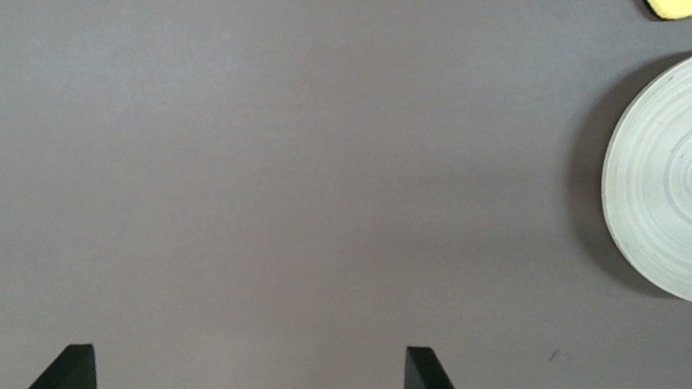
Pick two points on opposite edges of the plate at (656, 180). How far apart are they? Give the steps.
Real size ≈ 23.5 cm
Edge pixels: (656, 79), (656, 283)
Size in the image = 283 - 79 = 204 px
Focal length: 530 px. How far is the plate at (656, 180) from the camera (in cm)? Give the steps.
Distance = focal length · real size / size in the image = 530 · 23.5 / 204 = 61.1 cm
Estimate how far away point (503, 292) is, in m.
0.654
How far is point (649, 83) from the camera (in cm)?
61.2
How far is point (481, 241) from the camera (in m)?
0.646
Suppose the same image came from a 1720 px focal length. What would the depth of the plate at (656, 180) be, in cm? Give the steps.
Distance = focal length · real size / size in the image = 1720 · 23.5 / 204 = 198.1 cm
